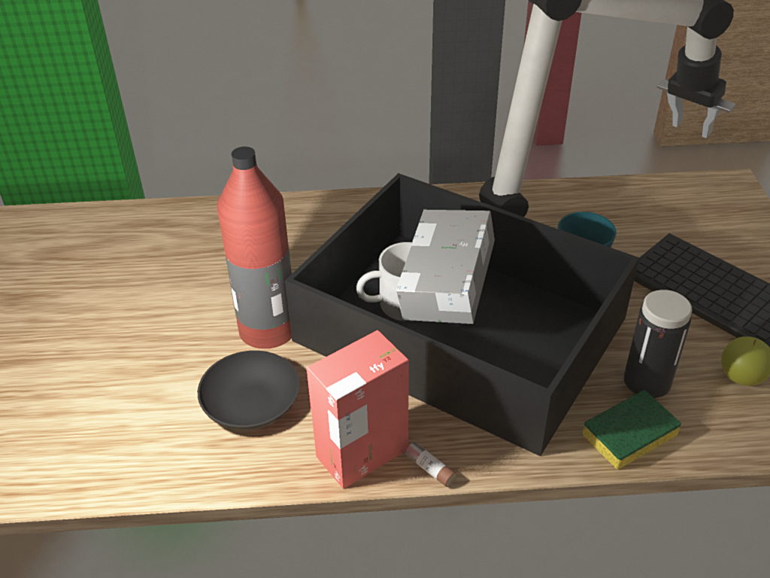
Operator: Between the box seen at (359, 407) and the keyboard seen at (708, 287), which is nearer the lens?
Options: the keyboard | the box
Robot: the box
Operator: I'd like to know which is nearer the camera: the bowl seen at (248, 390) or the point at (375, 258).
Options: the point at (375, 258) | the bowl seen at (248, 390)
Robot: the bowl seen at (248, 390)
Operator: What's the spatial distance between the box seen at (359, 407) and the point at (180, 71)?
Options: 5.98 m | 11.57 m | 3.09 m
Robot: 3.09 m
Operator: Find the real distance, not the image one, between the bowl seen at (248, 390) and the keyboard seen at (708, 287).
Options: 2.13 m | 0.71 m | 1.23 m | 3.68 m
Robot: 0.71 m
Operator: How far off is the point at (180, 71) from whoever took this picture?
Options: 5.46 m | 3.83 m | 2.69 m | 1.89 m
Robot: 3.83 m
Operator: distance from the point at (510, 366) to the point at (223, 432)?
Options: 0.41 m | 0.94 m | 0.62 m | 1.41 m
Robot: 0.41 m
